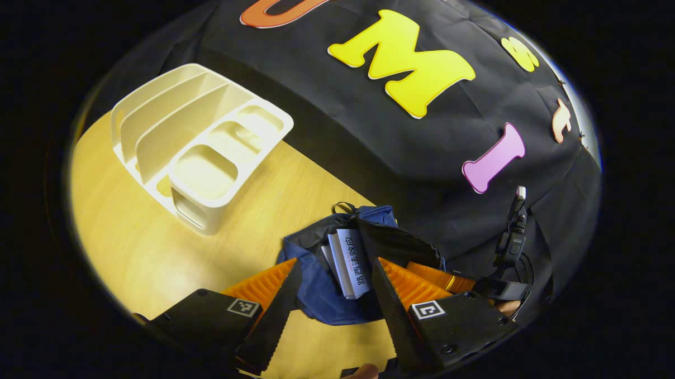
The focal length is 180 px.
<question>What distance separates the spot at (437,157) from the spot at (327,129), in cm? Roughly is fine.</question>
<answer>It comes to 36 centimeters.</answer>
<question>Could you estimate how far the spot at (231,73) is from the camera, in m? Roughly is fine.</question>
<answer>Close to 0.42 meters.</answer>
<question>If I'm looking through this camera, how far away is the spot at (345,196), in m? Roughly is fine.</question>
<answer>Roughly 0.58 meters.</answer>
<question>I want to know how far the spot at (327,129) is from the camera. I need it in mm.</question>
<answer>About 553 millimeters from the camera.</answer>
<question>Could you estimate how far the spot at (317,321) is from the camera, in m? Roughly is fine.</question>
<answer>About 0.30 meters.</answer>
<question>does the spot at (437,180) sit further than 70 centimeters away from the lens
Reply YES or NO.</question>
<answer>NO</answer>
